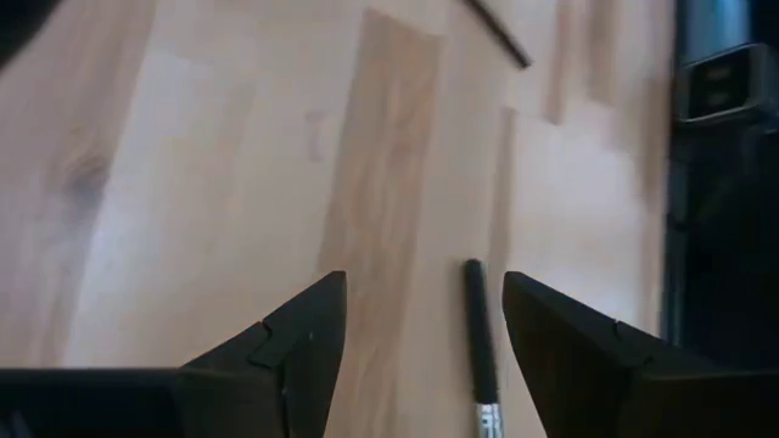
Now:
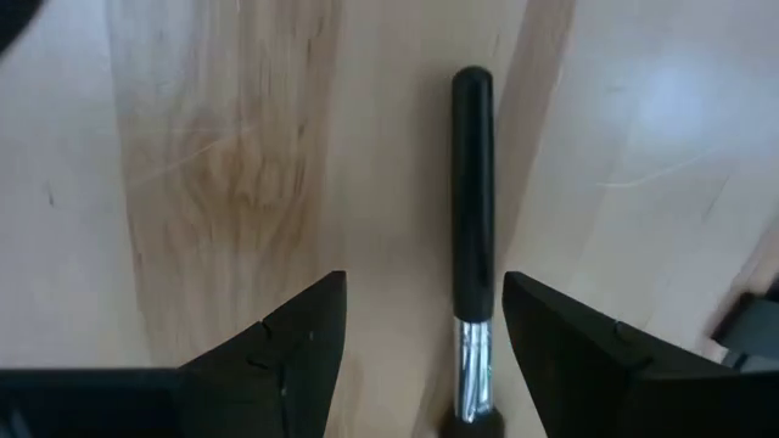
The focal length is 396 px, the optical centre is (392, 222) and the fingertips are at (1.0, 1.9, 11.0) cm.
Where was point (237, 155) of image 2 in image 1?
[364, 302]
